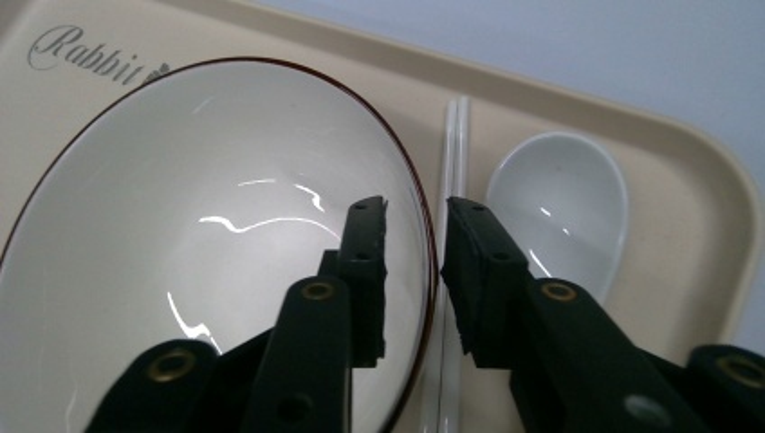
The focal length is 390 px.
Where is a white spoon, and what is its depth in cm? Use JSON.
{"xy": [565, 197], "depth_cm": 12.3}
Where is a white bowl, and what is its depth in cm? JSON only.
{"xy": [208, 224], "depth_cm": 16.1}
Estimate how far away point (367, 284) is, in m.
0.076
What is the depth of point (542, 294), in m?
0.071
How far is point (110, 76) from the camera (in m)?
0.204
